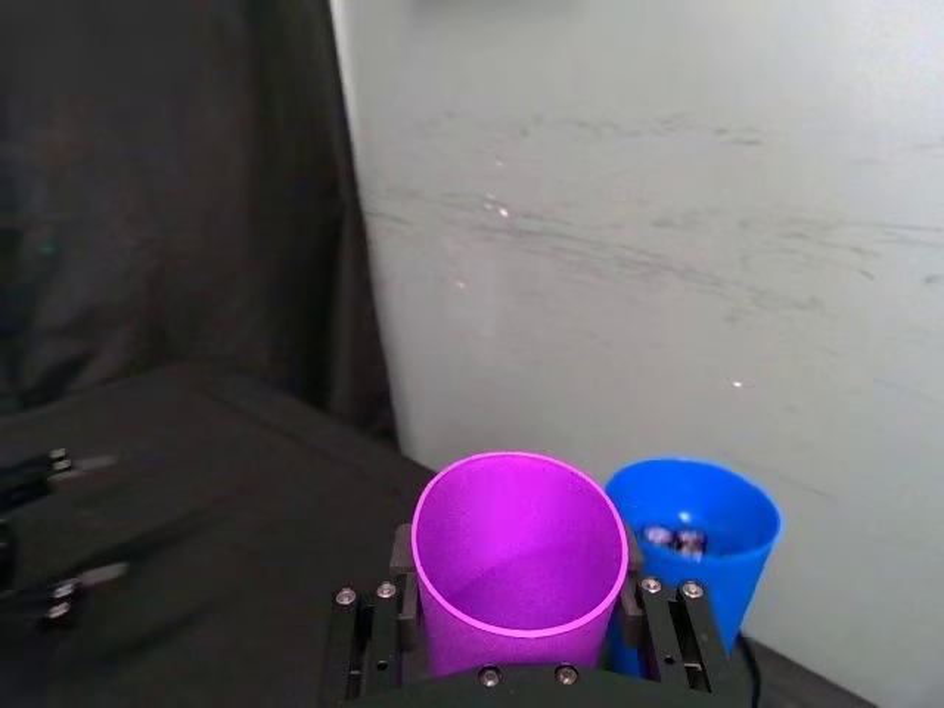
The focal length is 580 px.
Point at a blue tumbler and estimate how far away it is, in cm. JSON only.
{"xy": [667, 493], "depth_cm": 24.9}
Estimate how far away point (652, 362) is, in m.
0.662
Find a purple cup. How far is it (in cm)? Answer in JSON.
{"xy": [519, 539], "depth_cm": 17.0}
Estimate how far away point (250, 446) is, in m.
0.590
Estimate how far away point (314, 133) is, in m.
0.830
